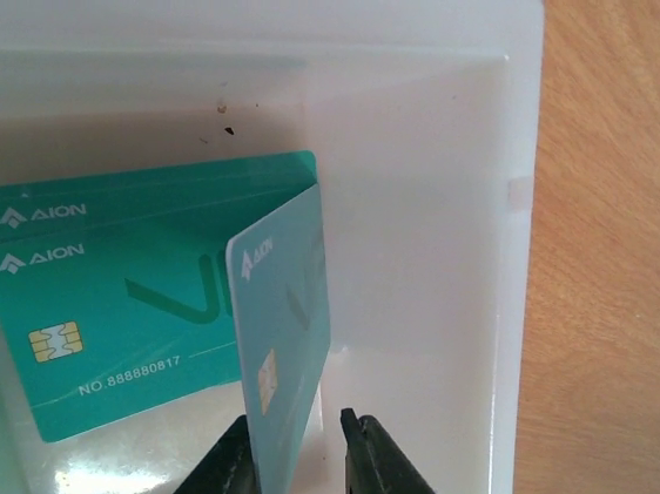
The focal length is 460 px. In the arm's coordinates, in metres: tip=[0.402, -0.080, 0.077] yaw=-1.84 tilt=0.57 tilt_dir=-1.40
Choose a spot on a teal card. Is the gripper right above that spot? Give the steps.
Teal card: pixel (115, 311)
Going straight down, the gripper lands at: (290, 424)
Gap right in the picture ~ -0.029 m
Gap up in the picture ~ 0.018 m
Picture right, in the arm's axes = (cos(yaw), sin(yaw)) = (cos(-1.84), sin(-1.84)) = (-0.266, -0.964)
Picture up, in the arm's axes = (-sin(yaw), cos(yaw)) = (0.964, -0.266)
Move = gap right * picture right + gap up * picture up = -0.029 * (-0.266, -0.964) + 0.018 * (0.964, -0.266) = (0.025, 0.023) m
Goal = tip + move = (0.402, -0.080) + (0.025, 0.023) = (0.427, -0.057) m
Distance to move = sqrt(0.025**2 + 0.023**2) = 0.034 m
Lined up (within 0.02 m)? 0.034 >= 0.02, so no
